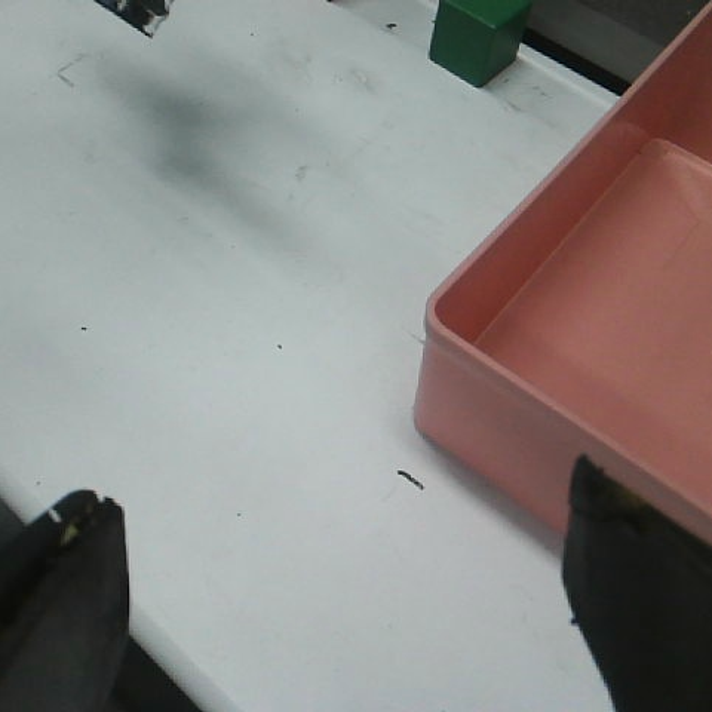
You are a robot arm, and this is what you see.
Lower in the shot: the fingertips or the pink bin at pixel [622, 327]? the fingertips
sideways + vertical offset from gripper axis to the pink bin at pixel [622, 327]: right 166 millimeters, down 71 millimeters
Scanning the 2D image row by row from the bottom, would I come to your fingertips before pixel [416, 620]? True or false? false
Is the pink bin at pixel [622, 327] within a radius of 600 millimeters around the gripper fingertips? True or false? true
